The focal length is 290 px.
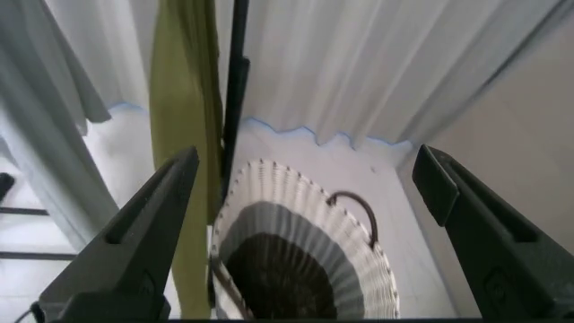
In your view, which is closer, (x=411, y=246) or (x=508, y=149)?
(x=508, y=149)

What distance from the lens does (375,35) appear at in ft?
3.449

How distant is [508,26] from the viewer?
106.7 cm

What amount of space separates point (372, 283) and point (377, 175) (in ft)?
2.869

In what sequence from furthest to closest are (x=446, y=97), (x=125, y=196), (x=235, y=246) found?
(x=446, y=97)
(x=125, y=196)
(x=235, y=246)

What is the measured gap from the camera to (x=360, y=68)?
46.01 inches

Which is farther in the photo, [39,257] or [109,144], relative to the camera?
[109,144]

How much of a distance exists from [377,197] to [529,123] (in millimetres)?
655

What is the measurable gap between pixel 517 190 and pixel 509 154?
0.425 feet

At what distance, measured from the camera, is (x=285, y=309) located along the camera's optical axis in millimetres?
965

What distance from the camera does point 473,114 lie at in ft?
3.893

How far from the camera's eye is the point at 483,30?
1075 mm

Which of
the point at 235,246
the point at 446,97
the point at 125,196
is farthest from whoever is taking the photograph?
the point at 446,97

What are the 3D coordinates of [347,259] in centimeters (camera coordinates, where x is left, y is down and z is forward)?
(-16.5, 26.9, 77.1)

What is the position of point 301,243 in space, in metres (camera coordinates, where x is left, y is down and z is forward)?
(-0.050, 0.263, 0.903)

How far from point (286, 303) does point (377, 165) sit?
862mm

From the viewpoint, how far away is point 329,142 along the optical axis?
152.1cm

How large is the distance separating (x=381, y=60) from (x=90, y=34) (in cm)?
109.1

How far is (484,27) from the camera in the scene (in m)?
1.062

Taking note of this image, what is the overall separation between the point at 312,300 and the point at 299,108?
2.703 feet

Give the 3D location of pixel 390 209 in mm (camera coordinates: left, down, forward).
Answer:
(-498, 239, 1371)

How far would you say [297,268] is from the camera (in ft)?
3.092
